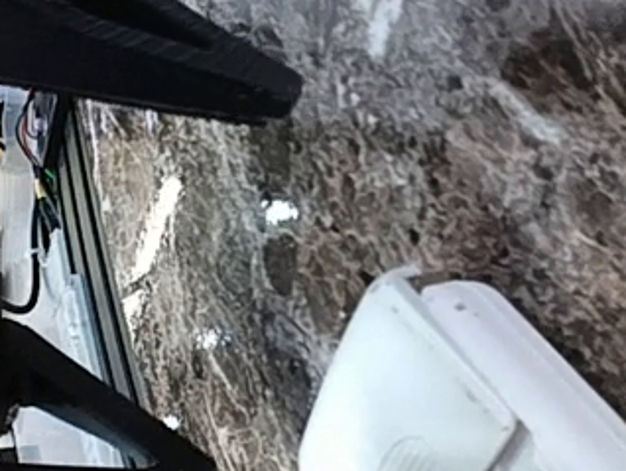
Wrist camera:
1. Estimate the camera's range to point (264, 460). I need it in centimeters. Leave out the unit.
17.7
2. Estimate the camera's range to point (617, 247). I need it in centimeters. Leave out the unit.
8.6
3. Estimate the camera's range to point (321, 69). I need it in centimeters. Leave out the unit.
14.8
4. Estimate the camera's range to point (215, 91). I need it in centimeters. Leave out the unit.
9.3
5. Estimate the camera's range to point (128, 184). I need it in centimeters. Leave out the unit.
27.9
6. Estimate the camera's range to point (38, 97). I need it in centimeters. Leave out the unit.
43.8
